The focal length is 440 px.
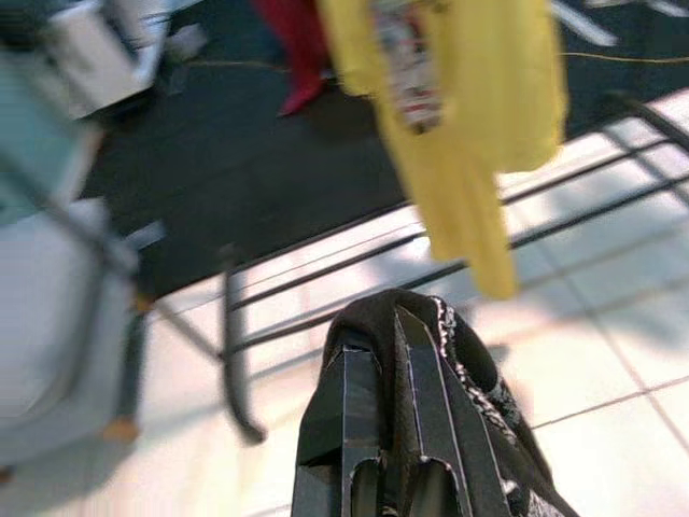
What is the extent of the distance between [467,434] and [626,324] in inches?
31.38

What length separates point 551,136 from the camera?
0.431 metres

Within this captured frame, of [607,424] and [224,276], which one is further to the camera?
[224,276]

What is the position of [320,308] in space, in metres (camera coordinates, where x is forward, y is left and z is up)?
(0.929, 0.056, -0.106)

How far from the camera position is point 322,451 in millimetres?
68

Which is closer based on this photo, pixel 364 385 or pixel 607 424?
pixel 364 385

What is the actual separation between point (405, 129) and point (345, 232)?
49.8 centimetres

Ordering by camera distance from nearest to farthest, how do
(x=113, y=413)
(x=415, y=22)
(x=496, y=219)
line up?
(x=415, y=22), (x=496, y=219), (x=113, y=413)

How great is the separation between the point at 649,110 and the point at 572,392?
58.6cm

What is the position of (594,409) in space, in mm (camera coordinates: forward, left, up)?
(668, -380, -232)

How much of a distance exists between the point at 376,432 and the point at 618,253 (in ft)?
2.882

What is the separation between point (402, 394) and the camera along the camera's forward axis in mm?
77

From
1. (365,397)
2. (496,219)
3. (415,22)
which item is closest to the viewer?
(365,397)

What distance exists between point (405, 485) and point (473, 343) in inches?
2.80

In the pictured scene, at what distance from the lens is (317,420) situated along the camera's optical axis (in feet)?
0.240

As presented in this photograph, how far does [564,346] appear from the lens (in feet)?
2.419

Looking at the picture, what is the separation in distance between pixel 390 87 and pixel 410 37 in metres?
0.069

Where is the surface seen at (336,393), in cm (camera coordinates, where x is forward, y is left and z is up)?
(7.5, 0.2, -2.3)

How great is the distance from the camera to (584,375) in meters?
0.700

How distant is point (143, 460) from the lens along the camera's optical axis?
2.862ft

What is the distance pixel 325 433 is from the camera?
7.0 centimetres

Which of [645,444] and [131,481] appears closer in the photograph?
[645,444]

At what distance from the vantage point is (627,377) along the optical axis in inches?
26.74
